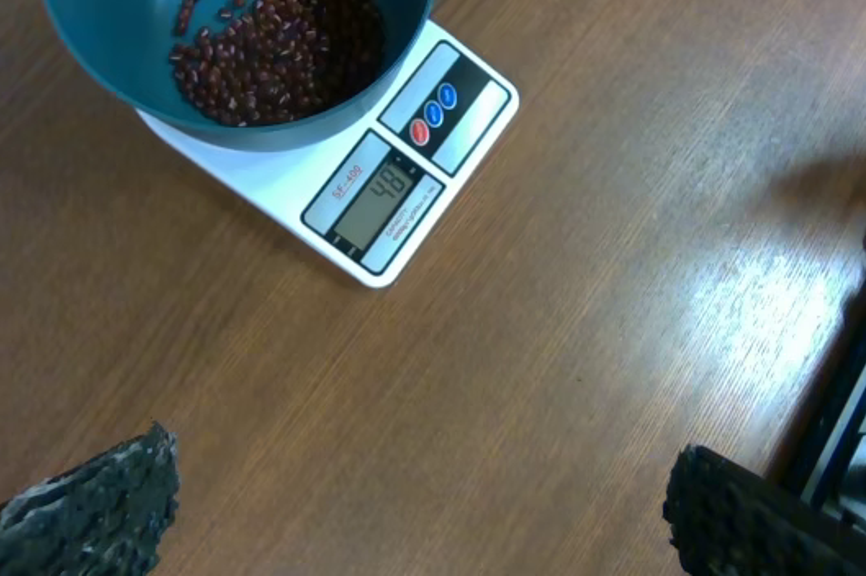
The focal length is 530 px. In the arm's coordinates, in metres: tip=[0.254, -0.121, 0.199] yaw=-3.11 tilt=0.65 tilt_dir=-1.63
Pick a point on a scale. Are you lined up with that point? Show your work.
Scale: pixel (359, 190)
Spot straight below the gripper: (404, 411)
Error right in the picture ≈ -0.028 m
Error up in the picture ≈ 0.123 m
Picture right, in the arm's axes = (cos(yaw), sin(yaw)) = (cos(-3.11), sin(-3.11)) = (-1.000, -0.032)
Picture up, in the arm's axes = (-sin(yaw), cos(yaw)) = (0.032, -1.000)
Move = error right · picture right + error up · picture up = -0.028 · (-1.000, -0.032) + 0.123 · (0.032, -1.000) = (0.032, -0.122) m
Goal = tip + move = (0.254, -0.121) + (0.032, -0.122) = (0.286, -0.243) m
Distance to move = √(0.032² + (-0.122)²) = 0.126 m
Lined up (within 0.02 m)? 0.126 ≥ 0.02, so no
